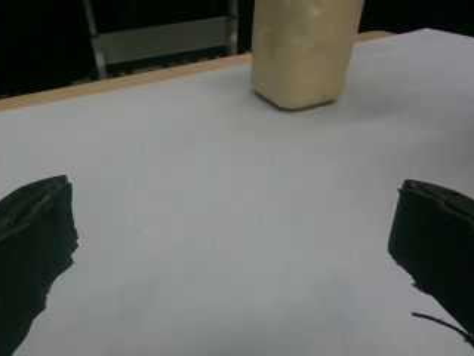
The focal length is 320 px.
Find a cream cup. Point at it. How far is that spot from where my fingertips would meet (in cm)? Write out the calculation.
Where the fingertips would meet: at (228, 199), depth ~ 11.4 cm
Cream cup: at (304, 48), depth ~ 29.4 cm
Ahead = object depth - fingertip depth = 29.4 - 11.4 = 18.0 cm
Right of the fingertips ~ 8.5 cm
Down from the fingertips ~ -12.7 cm
Total distance = sqrt(ahead**2 + right**2 + down**2) = sqrt(18.0**2 + 8.5**2 + (-12.7)**2) = 23.6 cm
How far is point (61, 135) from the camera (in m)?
0.314
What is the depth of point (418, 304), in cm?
16.4
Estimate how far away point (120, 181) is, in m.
0.254
